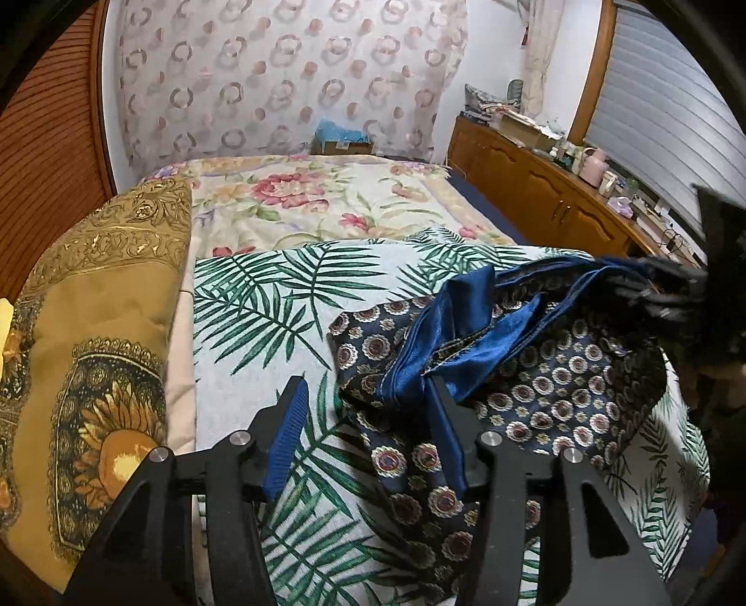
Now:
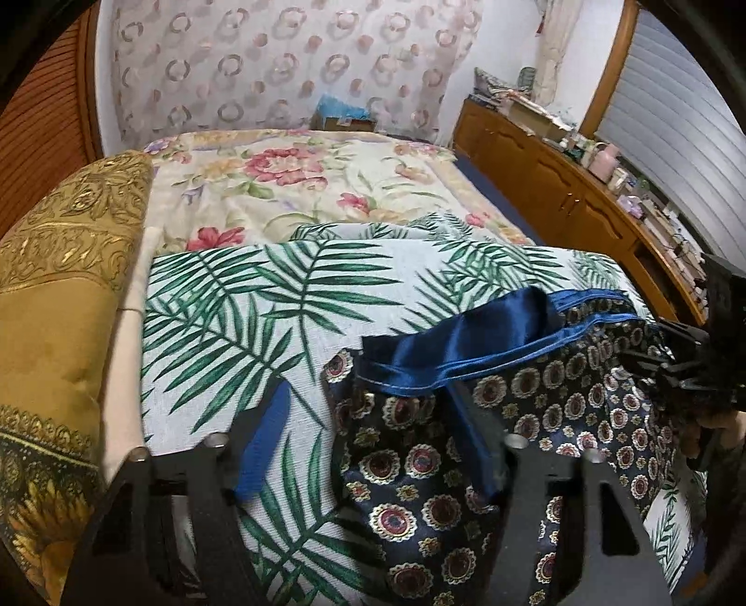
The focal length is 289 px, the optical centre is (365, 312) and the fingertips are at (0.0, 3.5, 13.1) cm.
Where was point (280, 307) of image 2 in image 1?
[296, 291]
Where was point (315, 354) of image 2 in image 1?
[323, 321]
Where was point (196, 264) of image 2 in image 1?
[231, 264]
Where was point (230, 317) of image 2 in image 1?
[259, 299]
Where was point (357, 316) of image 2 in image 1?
[353, 297]
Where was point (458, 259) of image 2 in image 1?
[433, 257]
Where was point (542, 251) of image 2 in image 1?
[514, 248]
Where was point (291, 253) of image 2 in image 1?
[302, 256]
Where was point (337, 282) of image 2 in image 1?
[338, 274]
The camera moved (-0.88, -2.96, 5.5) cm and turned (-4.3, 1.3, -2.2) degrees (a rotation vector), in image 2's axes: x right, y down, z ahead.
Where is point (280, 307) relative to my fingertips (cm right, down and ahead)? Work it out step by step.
Same point in image 1: (296, 291)
Lens distortion: small
Corrected for the turn = (296, 291) rotated by (4.3, -1.3, 2.2) degrees = (290, 266)
Parallax in y = 266 − 307 = -41 px
Pixels from centre = 266 − 312 = -46 px
Depth = (focal length × move down − pixels from centre × move ahead) / parallax = (289 × (-2.96) − (-46) × 5.5) / (-41) = (-855.44 − (-253)) / (-41) = -602.44 / (-41) = 14.7 cm
Right of the camera = (x − centre x) × depth / focal length = (280 − 365) × 14.7 / 289 = -4.3 cm
Down from the camera = (y − centre y) × depth / focal length = (307 − 312) × 14.7 / 289 = -0.3 cm
From the fingertips = (right, down, depth) − fingertips = (-4.3, -0.3, 14.7) − (0.0, 3.5, 13.1) = (-4.3, -3.8, 1.6) cm
Is that point where the fingertips would close? no
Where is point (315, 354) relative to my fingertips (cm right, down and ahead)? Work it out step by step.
Same point in image 1: (323, 321)
Lens distortion: small
Corrected for the turn = (323, 321) rotated by (4.3, -1.3, 2.2) degrees = (316, 298)
Parallax in y = 298 − 354 = -56 px
Pixels from centre = 298 − 312 = -14 px
Depth = (focal length × move down − pixels from centre × move ahead) / parallax = (289 × (-2.96) − (-14) × 5.5) / (-56) = (-855.44 − (-77)) / (-56) = -778.44 / (-56) = 13.9 cm
Right of the camera = (x − centre x) × depth / focal length = (315 − 365) × 13.9 / 289 = -2.4 cm
Down from the camera = (y − centre y) × depth / focal length = (354 − 312) × 13.9 / 289 = 2.0 cm
From the fingertips = (right, down, depth) − fingertips = (-2.4, 2.0, 13.9) − (0.0, 3.5, 13.1) = (-2.4, -1.5, 0.8) cm
Is that point where the fingertips would close? maybe
